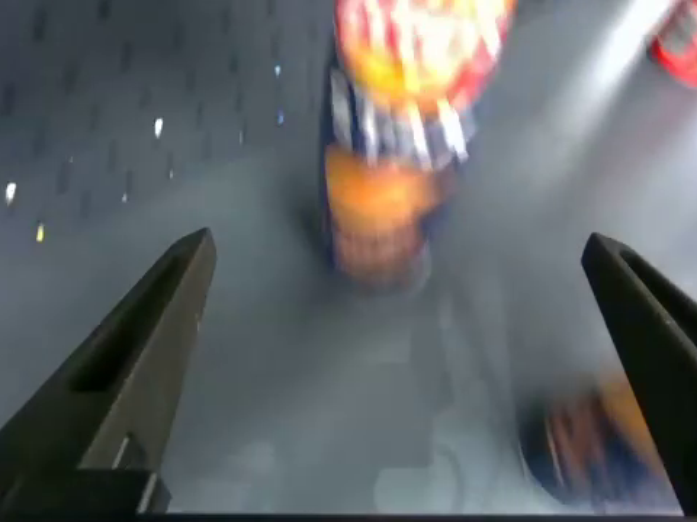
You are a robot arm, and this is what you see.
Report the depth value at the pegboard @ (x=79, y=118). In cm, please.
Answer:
24.8 centimetres
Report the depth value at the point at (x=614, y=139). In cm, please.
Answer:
32.6 centimetres
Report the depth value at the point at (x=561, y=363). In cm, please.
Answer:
24.1 centimetres
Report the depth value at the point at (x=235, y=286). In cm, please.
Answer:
25.9 centimetres
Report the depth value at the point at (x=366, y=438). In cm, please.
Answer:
22.0 centimetres
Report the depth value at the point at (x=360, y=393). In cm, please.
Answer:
23.1 centimetres
